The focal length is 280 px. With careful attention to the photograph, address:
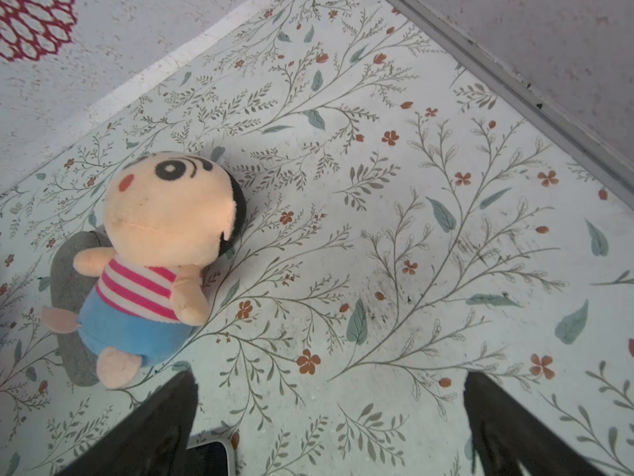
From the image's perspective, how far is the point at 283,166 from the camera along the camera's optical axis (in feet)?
1.016

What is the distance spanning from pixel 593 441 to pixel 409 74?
1.046ft

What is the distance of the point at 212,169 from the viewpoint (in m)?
0.240

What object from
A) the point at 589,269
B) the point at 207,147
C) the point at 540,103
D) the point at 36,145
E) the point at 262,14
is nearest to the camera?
the point at 589,269

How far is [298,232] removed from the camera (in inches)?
10.83

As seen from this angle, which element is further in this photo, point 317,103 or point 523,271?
point 317,103

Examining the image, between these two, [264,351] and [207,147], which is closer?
[264,351]

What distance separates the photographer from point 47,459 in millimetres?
282

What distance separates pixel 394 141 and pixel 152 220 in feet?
0.740

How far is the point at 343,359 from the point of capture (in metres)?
0.222

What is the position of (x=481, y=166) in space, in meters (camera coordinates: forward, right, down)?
(0.235, 0.147, -0.059)

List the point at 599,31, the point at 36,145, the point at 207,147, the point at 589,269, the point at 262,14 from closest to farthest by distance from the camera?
the point at 589,269 < the point at 599,31 < the point at 207,147 < the point at 262,14 < the point at 36,145

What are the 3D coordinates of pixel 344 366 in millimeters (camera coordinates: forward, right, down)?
(220, 22, 95)

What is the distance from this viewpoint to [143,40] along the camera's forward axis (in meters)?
0.438

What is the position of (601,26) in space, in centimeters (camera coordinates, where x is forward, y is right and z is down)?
(20.8, 23.4, -16.2)

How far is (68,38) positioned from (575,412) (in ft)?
2.208

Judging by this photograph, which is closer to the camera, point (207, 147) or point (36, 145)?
point (207, 147)

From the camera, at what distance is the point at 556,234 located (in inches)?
7.84

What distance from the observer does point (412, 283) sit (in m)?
0.223

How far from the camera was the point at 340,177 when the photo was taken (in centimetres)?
28.0

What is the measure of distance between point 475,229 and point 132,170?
0.284m

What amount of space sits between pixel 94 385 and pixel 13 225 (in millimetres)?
314

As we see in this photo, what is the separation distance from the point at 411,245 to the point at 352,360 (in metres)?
0.101
